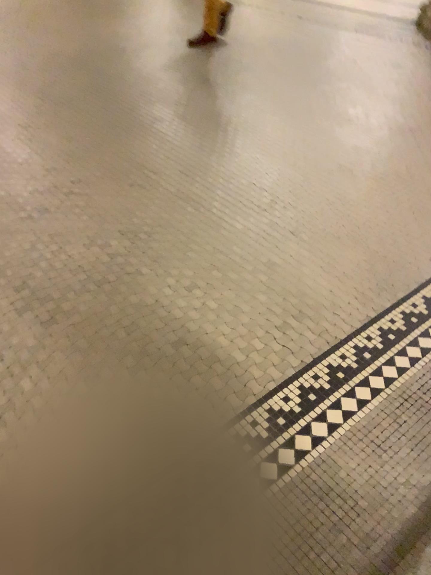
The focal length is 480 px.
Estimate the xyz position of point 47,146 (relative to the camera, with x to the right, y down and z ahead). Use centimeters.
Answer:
(-95, -77, 271)

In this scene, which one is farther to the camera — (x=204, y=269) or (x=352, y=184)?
(x=352, y=184)

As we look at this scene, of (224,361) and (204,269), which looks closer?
(224,361)

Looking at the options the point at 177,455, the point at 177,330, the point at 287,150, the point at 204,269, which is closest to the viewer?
the point at 177,455

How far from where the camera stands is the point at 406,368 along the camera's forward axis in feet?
4.72

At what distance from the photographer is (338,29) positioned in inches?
171

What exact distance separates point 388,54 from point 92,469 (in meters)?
4.01

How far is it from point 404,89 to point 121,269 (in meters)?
2.76

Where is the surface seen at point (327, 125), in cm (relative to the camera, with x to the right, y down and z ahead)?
(69, -95, 292)

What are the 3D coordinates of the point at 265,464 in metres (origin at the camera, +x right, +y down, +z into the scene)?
(0.13, 0.47, 1.21)

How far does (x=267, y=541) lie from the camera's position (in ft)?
3.53

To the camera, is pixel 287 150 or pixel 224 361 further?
pixel 287 150

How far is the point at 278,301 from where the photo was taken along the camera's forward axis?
168cm

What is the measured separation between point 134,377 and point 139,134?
6.03 feet

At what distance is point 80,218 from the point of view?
2111 mm

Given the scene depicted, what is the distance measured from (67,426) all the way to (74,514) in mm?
248

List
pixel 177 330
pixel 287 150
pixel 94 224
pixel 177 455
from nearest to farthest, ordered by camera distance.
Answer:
pixel 177 455 < pixel 177 330 < pixel 94 224 < pixel 287 150

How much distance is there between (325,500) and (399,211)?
4.81 feet

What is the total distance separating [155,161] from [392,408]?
178 cm

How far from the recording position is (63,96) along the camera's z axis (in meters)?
3.33

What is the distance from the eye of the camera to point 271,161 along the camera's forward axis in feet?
8.35

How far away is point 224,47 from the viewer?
4293 millimetres

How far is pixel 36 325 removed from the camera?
1.61m
